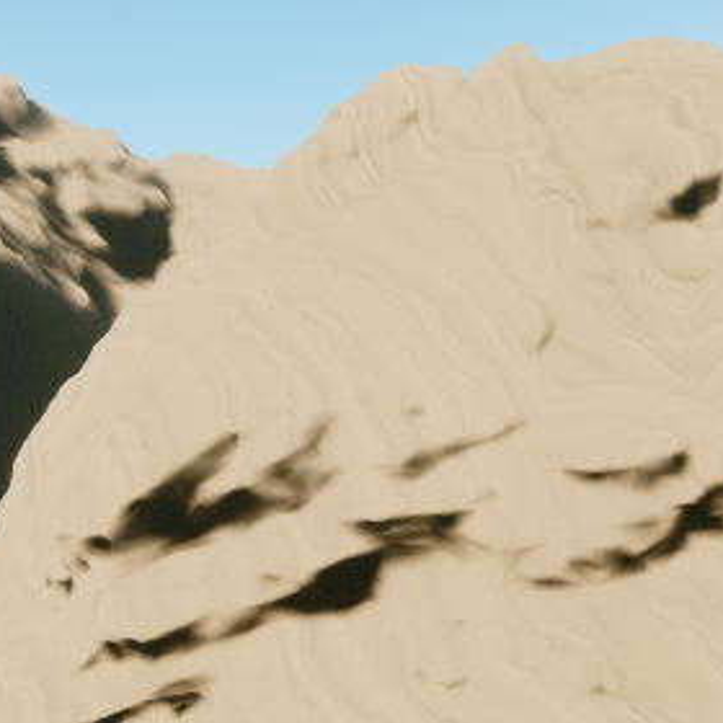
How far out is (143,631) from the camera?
27.6 m

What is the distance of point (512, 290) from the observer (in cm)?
3200

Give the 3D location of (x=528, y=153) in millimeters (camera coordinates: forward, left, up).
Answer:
(34882, -6503, 8417)

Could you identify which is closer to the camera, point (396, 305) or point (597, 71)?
point (396, 305)

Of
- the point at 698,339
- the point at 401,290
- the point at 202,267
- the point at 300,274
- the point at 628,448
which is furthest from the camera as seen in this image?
the point at 202,267

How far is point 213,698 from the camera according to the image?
27.9 metres

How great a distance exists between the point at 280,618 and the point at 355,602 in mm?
2624

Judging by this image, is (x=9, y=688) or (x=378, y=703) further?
(x=9, y=688)

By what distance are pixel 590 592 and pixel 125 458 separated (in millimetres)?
15579

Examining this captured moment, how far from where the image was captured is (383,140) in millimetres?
39342

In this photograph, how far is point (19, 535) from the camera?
1408 inches

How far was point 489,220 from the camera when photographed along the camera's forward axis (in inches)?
1338

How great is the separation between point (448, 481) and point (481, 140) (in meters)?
18.1

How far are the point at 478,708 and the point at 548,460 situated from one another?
7.90m

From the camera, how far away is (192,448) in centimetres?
2741

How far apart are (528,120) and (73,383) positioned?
23285 mm

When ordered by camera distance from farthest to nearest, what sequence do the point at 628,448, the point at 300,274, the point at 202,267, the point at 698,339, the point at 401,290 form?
the point at 202,267
the point at 300,274
the point at 401,290
the point at 698,339
the point at 628,448

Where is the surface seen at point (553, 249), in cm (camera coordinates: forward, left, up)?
(3305, -713, 428)

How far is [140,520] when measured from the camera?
28014 millimetres

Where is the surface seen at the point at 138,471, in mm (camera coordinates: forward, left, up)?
(27251, 7687, -3745)

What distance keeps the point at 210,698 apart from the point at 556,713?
1141 centimetres

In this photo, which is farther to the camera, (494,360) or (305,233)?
(305,233)

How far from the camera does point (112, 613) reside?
93.1 feet
